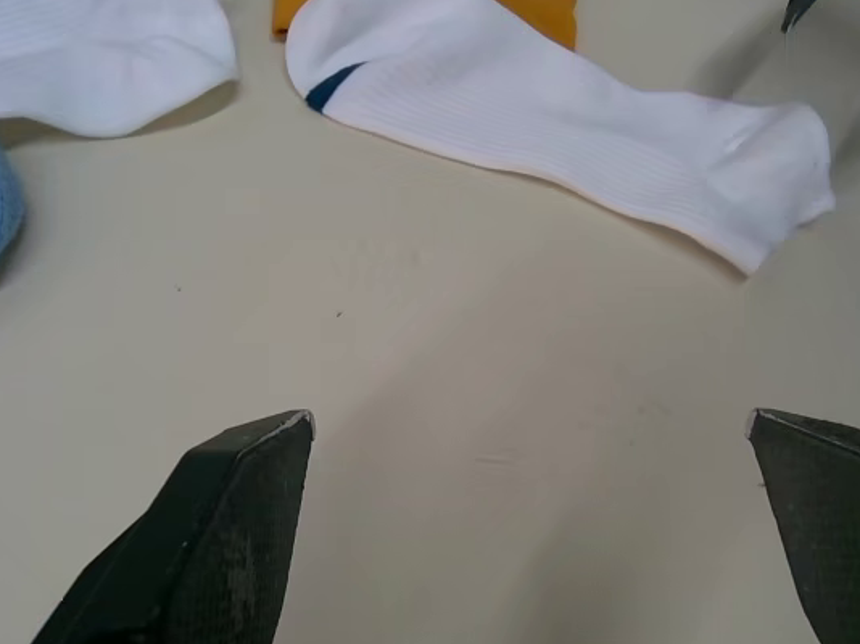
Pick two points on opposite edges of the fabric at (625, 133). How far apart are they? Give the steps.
True span ~ 22.3 cm
Edges: (298, 12), (828, 208)
Span in pixels = sqrt((828 - 298)**2 + (208 - 12)**2) = 565 px
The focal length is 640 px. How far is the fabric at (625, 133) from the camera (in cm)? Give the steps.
Distance from the camera = focal length * true span / span in pixels = 640 * 22.3 / 565 = 25.3 cm
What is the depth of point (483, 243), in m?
0.211
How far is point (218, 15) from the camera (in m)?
0.240
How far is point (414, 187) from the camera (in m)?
0.220
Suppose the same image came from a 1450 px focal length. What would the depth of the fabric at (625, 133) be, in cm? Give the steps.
Distance from the camera = focal length * true span / span in pixels = 1450 * 22.3 / 565 = 57.2 cm
